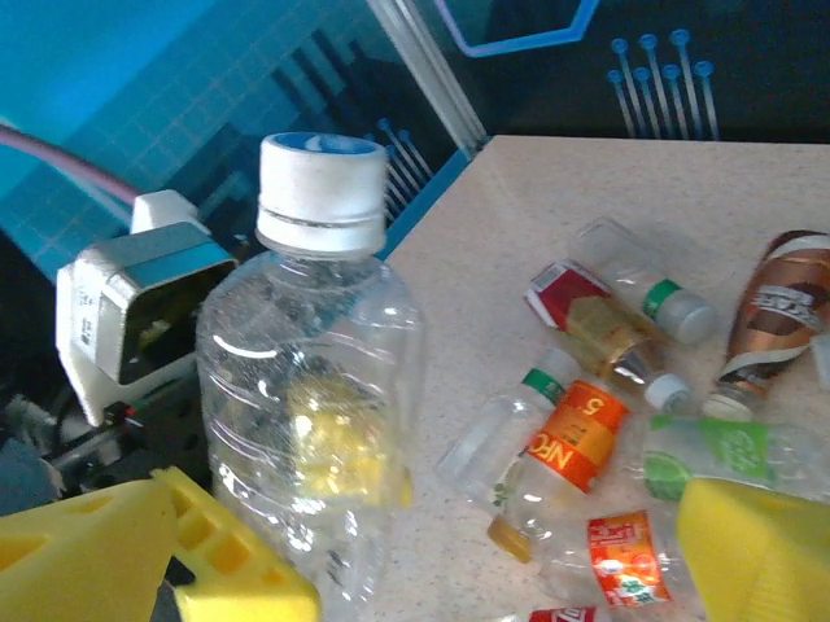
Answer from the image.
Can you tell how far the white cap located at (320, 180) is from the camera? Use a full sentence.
The camera is separated from the white cap located at (320, 180) by 11.3 cm.
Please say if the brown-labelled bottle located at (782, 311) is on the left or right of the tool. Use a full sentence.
To reach the brown-labelled bottle located at (782, 311), the hand has to go right.
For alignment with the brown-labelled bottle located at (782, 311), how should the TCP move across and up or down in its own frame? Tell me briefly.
Shift 26.8 cm right and 8.9 cm down.
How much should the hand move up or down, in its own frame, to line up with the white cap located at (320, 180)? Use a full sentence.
Viewed through the wrist-mounted camera, the white cap located at (320, 180) is displaced vertically from the gripper's boresight by 4.9 cm up.
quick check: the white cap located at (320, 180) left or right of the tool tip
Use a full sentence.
In this image, the white cap located at (320, 180) sits on the gripper's left.
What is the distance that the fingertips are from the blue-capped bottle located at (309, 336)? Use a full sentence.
The blue-capped bottle located at (309, 336) sits 5.4 cm from the gripper's fingertips.
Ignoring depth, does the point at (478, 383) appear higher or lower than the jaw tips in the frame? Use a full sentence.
The point at (478, 383) is higher in the frame.
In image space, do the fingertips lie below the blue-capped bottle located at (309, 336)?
Yes.
